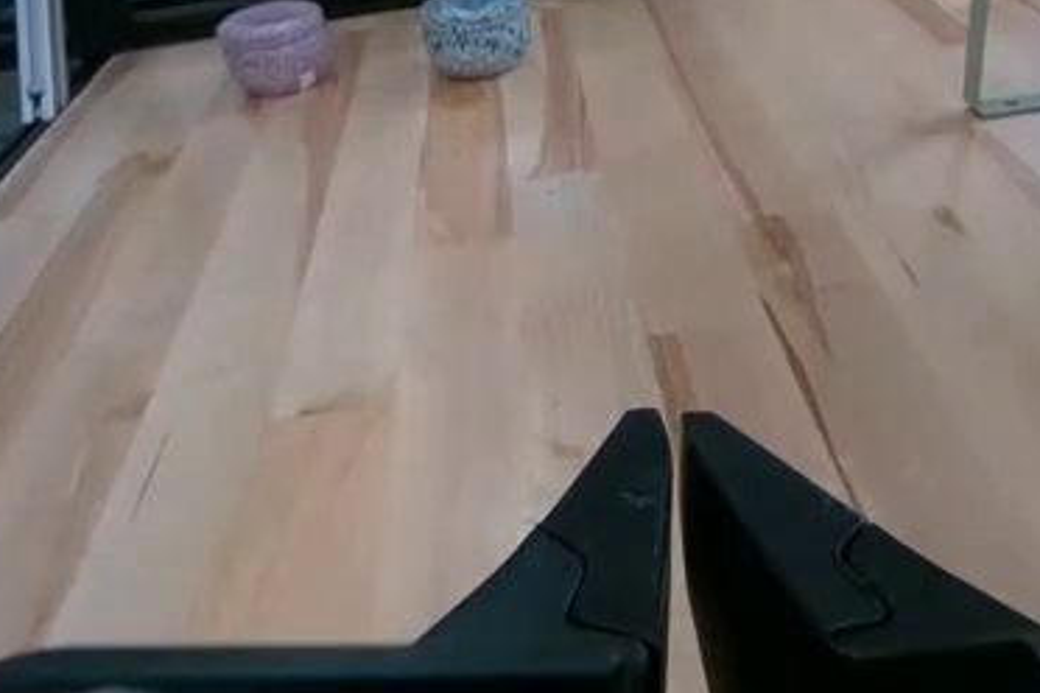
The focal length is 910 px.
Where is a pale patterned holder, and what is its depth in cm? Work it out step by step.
Pixel: (275, 34)
Endpoints: (226, 65), (327, 31)
Size in the image = √((327 - 226)² + (65 - 31)²) = 107 px
Physical size ≈ 6.1 cm
Depth = focal length · physical size / size in the image = 910 · 6.1 / 107 = 51.9 cm
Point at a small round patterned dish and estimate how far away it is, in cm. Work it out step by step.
Pixel: (479, 15)
Endpoints: (425, 37), (528, 25)
Size in the image = √((528 - 425)² + (37 - 25)²) = 104 px
Physical size ≈ 5.8 cm
Depth = focal length · physical size / size in the image = 910 · 5.8 / 104 = 50.8 cm
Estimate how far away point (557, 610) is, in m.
0.062
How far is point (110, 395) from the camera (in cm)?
32.5
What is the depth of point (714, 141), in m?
0.429
